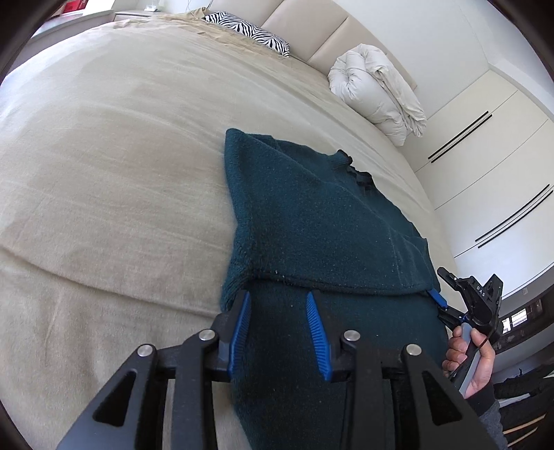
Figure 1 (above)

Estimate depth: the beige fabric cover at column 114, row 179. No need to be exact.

4 in.

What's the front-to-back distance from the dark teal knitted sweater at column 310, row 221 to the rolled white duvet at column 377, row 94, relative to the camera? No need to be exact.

26 in.

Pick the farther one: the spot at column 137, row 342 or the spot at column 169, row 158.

The spot at column 169, row 158.

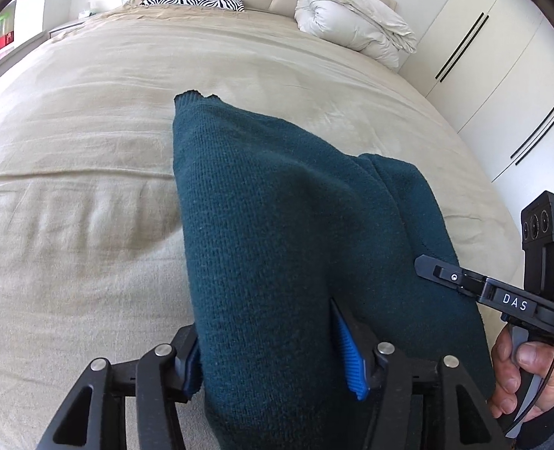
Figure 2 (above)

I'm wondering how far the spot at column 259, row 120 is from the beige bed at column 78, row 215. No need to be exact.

6 in.

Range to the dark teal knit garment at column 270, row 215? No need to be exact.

4 in.

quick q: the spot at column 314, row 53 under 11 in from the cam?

No.

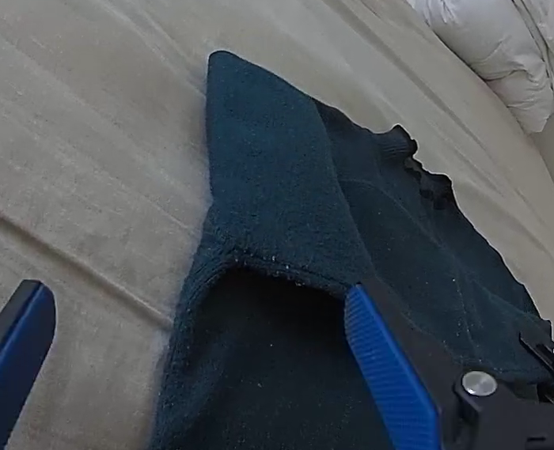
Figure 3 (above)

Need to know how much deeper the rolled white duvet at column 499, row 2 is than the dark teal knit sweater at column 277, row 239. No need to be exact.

34 in.

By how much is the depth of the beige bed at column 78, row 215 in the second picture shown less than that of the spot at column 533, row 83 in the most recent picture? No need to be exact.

43 in.

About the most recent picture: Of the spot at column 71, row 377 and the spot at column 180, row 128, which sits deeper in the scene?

The spot at column 180, row 128.

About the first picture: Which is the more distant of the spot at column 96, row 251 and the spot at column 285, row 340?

The spot at column 285, row 340.

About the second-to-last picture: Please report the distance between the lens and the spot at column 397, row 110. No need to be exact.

18 in.

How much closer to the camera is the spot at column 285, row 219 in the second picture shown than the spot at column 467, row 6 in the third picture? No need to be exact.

38 in.

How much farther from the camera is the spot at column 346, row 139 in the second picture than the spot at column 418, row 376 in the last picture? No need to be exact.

7 in.

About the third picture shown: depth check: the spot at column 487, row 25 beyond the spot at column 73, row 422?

Yes.

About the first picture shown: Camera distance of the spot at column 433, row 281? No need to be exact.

12 in.

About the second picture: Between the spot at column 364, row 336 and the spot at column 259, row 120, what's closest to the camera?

The spot at column 364, row 336.

